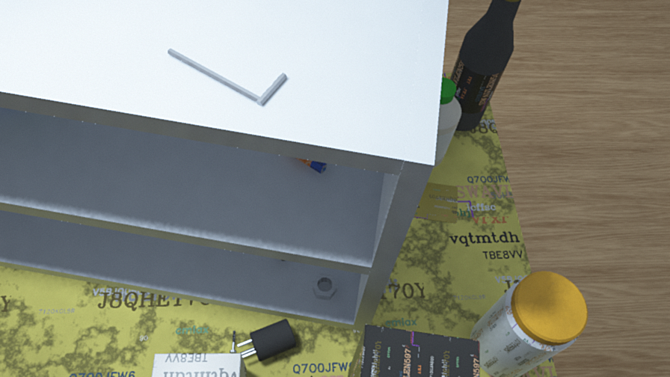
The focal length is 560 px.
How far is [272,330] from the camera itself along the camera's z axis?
0.587 m

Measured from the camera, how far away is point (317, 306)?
2.031 ft

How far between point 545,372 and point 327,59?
44.9 cm

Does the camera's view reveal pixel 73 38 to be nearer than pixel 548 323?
Yes

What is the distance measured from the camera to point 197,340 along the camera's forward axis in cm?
61.0

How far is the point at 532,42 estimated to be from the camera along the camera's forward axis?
219.5 cm

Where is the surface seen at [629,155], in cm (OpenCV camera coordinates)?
(102.7, -11.6, 194.8)

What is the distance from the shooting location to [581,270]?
1716 mm

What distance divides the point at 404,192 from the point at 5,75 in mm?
254

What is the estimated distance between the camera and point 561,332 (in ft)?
1.596

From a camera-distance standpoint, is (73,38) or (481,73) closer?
(73,38)

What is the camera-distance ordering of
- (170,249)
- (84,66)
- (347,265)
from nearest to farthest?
(84,66)
(347,265)
(170,249)

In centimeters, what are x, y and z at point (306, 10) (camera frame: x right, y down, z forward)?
(-1.9, -12.2, 38.2)

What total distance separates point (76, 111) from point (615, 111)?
2.087m

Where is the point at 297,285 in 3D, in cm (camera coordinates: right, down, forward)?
(-4.2, 10.9, 63.0)

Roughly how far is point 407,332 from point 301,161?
0.580 ft

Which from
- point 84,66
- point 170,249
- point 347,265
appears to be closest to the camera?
point 84,66

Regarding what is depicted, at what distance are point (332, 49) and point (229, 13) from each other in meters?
0.075

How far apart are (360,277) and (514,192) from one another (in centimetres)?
133.9

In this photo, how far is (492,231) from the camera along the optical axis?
699 mm

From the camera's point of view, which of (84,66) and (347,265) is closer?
(84,66)

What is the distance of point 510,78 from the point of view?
6.870 ft

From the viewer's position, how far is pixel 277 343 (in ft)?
1.911
